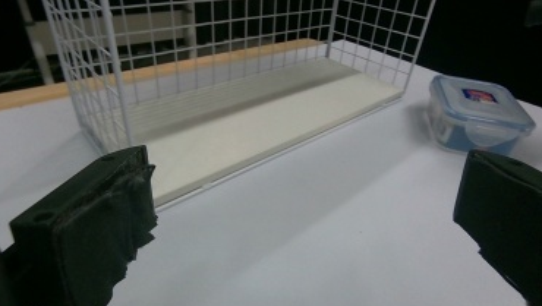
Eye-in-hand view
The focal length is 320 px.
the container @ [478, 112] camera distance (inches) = 13.4
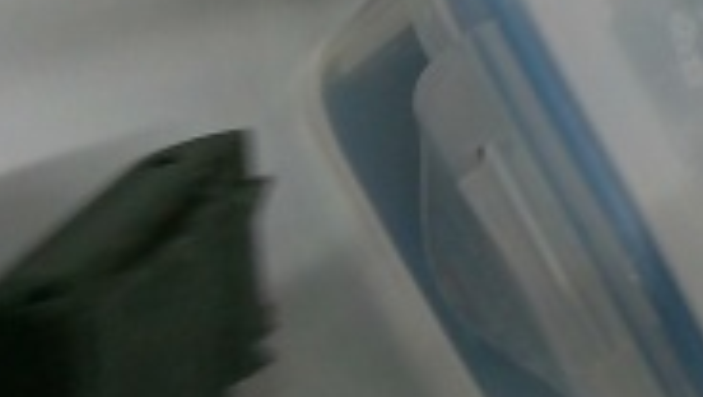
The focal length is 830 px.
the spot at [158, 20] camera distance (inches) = 4.9
